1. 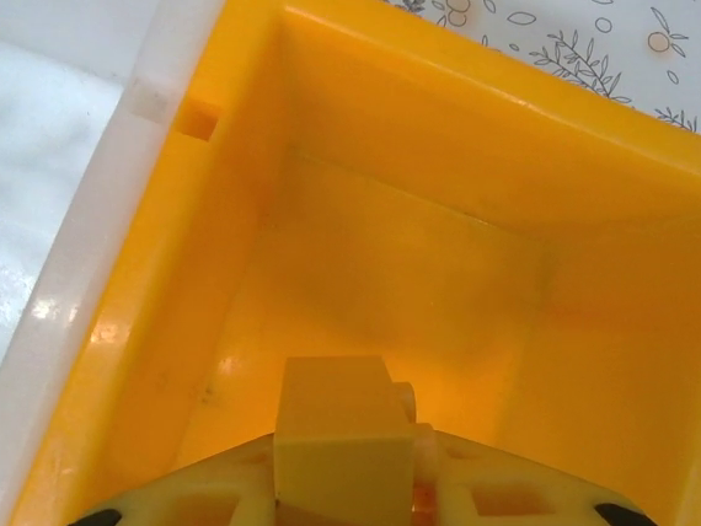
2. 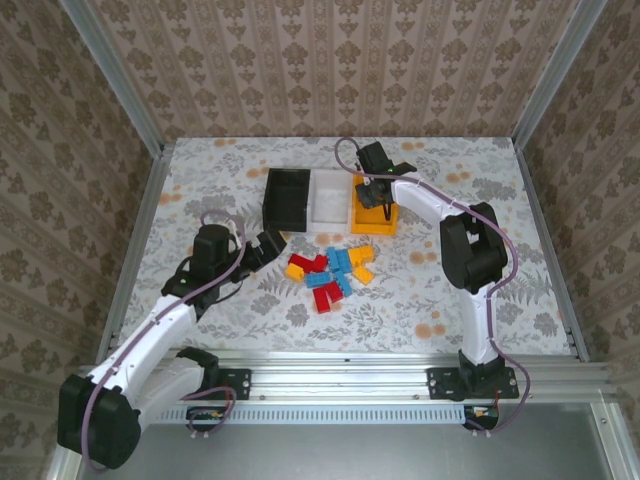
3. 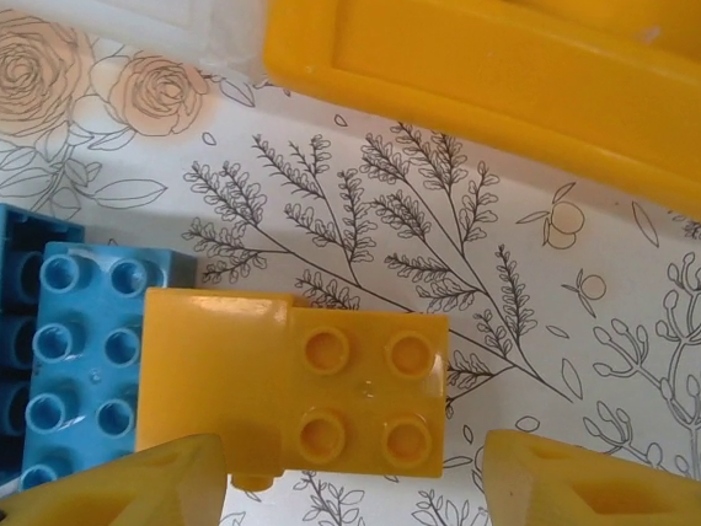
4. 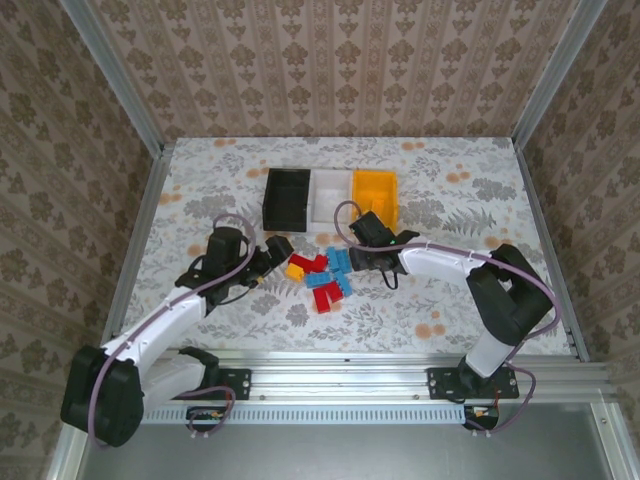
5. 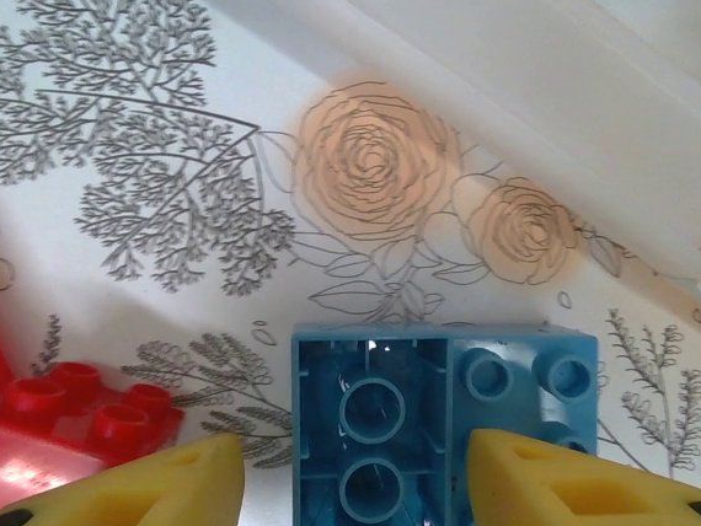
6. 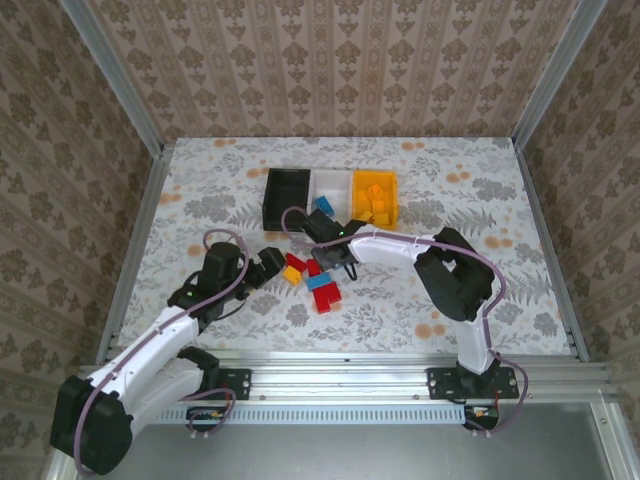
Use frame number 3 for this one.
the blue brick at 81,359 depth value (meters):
0.11
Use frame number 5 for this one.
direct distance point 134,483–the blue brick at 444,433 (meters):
0.06
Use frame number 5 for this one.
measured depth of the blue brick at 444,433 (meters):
0.10
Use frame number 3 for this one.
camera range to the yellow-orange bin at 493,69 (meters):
0.10
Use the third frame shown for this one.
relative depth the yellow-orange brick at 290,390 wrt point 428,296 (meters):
-0.04
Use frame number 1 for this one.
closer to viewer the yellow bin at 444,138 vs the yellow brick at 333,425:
yellow brick
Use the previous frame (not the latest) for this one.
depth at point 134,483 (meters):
0.07
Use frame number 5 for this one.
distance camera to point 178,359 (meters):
0.11
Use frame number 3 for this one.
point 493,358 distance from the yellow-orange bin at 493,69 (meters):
0.07
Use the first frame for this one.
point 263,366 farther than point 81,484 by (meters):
0.08
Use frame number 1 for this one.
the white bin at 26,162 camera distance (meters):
0.16
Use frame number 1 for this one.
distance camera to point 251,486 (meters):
0.07
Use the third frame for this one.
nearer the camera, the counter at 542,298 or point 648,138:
point 648,138
